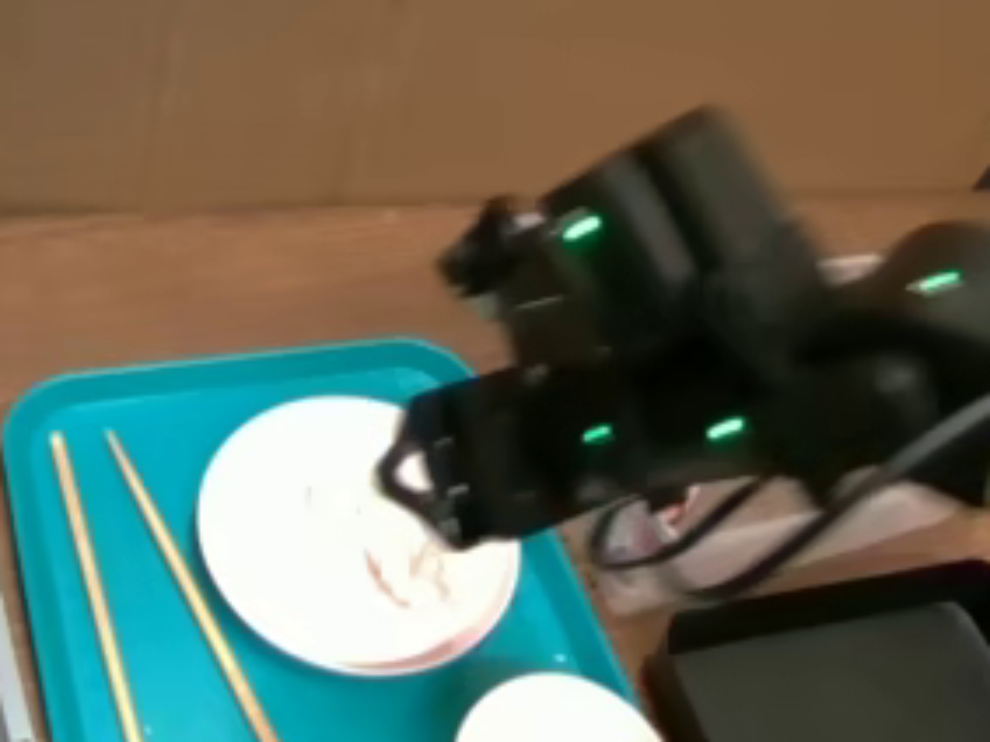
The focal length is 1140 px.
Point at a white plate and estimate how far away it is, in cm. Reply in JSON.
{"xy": [365, 600], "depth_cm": 63.2}
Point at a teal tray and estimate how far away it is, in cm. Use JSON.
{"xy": [365, 733], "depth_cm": 59.0}
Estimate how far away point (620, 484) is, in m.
0.419
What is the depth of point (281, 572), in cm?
63.0
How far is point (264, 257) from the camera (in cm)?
80.0
